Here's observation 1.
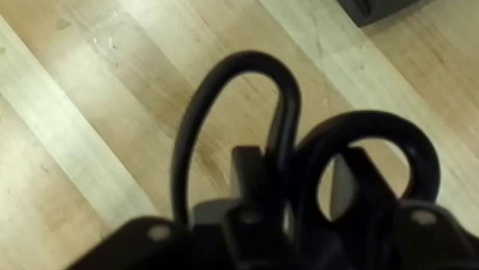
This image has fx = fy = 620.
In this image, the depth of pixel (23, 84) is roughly 32 centimetres.
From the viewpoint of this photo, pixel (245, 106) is 31 centimetres away.
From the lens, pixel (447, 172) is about 30 centimetres away.
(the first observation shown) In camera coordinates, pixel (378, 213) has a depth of 14 centimetres.
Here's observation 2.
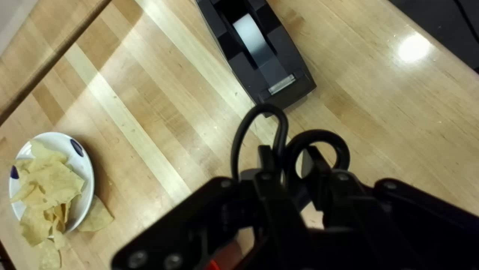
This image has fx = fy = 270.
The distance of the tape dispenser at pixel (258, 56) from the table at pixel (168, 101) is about 14 centimetres.
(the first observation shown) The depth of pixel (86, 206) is 32 centimetres.
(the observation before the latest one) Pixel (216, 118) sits 31 centimetres from the camera.
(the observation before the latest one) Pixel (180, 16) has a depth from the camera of 31 centimetres.
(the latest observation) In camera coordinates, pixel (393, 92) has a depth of 29 centimetres.
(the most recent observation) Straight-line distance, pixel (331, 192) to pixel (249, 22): 21 centimetres.
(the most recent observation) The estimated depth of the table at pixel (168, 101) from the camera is 36 centimetres.
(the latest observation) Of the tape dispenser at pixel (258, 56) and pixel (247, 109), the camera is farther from pixel (247, 109).
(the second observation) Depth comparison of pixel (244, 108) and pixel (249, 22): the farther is pixel (244, 108).
